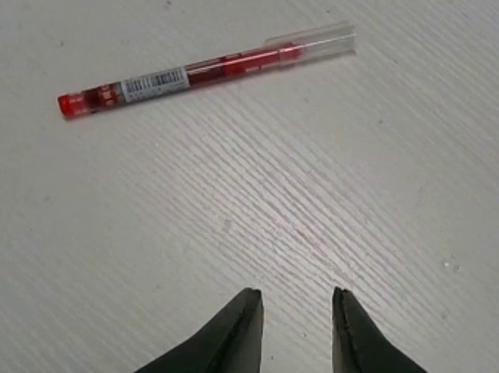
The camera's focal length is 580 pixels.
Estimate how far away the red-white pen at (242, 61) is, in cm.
27.5
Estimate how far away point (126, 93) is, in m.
0.260
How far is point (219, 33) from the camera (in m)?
0.279
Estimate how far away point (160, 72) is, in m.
0.262
